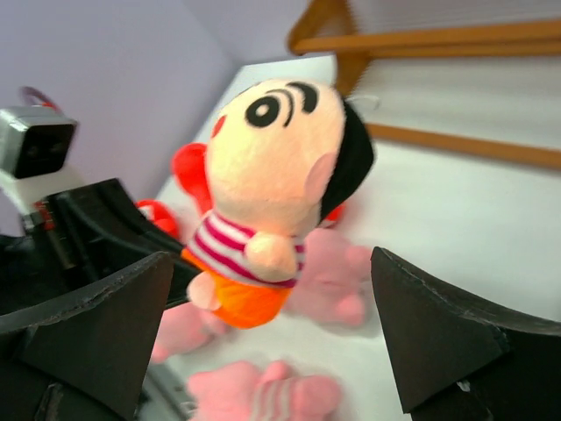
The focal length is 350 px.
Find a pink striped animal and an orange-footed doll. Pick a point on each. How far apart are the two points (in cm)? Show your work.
Pink striped animal: at (237, 392), depth ≈ 39.9 cm
Orange-footed doll: at (291, 153), depth ≈ 18.6 cm
Offset across the image ≈ 24.7 cm
Depth offset = 39.9 − 18.6 = 21.3 cm
Distance = √(offset across the image² + depth offset²) = √(24.7² + 21.3²) = 32.6 cm
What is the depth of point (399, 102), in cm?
57.4
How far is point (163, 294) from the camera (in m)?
0.139
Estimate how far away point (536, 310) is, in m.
0.340
